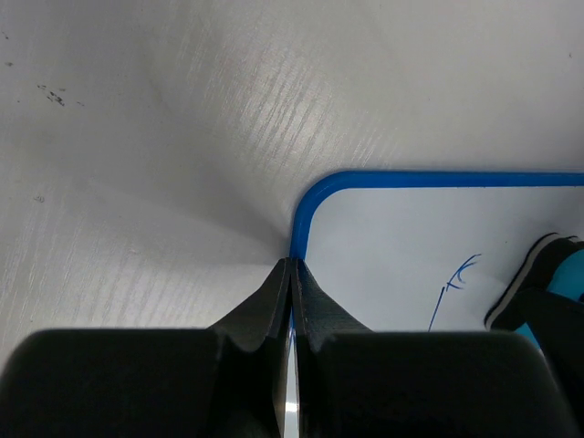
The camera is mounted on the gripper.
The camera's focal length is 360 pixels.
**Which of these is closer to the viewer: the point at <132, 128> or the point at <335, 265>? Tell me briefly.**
Going with the point at <132, 128>.

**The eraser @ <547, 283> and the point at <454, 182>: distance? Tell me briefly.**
Looks like 0.09m.

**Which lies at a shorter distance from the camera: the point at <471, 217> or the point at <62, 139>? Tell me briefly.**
That would be the point at <62, 139>.

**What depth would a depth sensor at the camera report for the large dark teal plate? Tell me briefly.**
This photo doesn't show any large dark teal plate.

